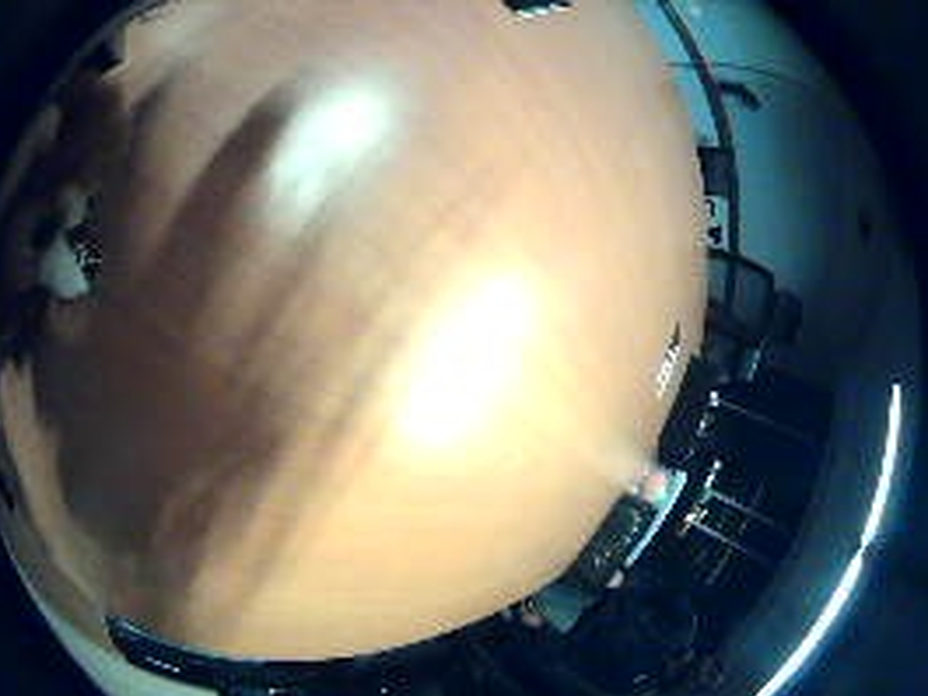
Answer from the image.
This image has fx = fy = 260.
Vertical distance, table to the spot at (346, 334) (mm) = 0
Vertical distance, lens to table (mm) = 112
